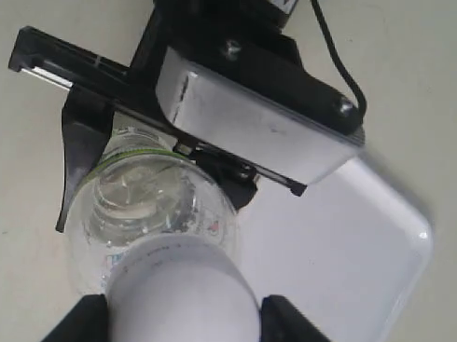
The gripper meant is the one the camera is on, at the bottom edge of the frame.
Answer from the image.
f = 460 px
Q: Please find the distance between the cap at x=181, y=336 and the gripper's fingertips.
A. 0.9 centimeters B. 1.5 centimeters C. 2.5 centimeters D. 0.5 centimeters
A: C
